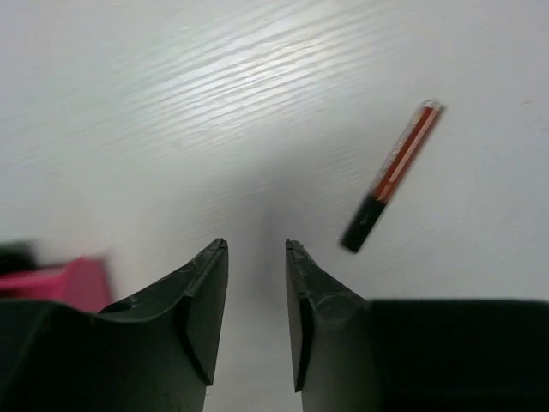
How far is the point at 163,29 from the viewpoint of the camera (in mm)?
195

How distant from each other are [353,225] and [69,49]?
0.205 meters

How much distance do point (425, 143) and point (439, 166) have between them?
0.72 inches

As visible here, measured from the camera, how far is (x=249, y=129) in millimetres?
209

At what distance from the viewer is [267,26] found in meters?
0.194

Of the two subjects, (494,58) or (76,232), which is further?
(76,232)

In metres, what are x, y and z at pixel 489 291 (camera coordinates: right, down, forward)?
(0.156, 0.058, 0.234)

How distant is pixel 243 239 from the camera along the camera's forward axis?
226mm

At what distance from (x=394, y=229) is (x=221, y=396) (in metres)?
0.178

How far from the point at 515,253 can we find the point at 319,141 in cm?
15.6

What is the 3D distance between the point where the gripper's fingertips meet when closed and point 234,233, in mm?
77

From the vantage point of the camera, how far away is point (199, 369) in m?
0.058

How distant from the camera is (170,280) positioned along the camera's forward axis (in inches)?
3.67

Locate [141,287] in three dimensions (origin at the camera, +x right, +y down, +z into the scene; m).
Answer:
(-0.089, 0.055, 0.235)

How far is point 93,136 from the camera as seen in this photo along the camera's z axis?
0.210 meters

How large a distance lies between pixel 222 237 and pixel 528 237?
0.206 metres

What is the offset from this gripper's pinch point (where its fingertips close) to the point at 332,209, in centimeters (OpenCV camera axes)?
(4.7, -1.6, 7.1)

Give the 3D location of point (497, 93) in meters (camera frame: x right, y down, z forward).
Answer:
(0.139, -0.071, 0.202)

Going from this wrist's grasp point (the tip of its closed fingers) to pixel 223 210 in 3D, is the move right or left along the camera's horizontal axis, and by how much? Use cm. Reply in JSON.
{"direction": "left", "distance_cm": 2.4}

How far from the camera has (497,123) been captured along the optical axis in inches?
8.14

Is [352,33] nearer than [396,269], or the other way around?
[352,33]

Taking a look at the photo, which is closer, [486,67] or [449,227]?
[486,67]

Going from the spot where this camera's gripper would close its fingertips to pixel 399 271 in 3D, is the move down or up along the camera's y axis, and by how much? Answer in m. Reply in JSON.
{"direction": "down", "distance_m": 0.026}

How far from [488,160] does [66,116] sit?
267 millimetres

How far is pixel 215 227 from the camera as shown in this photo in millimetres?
224
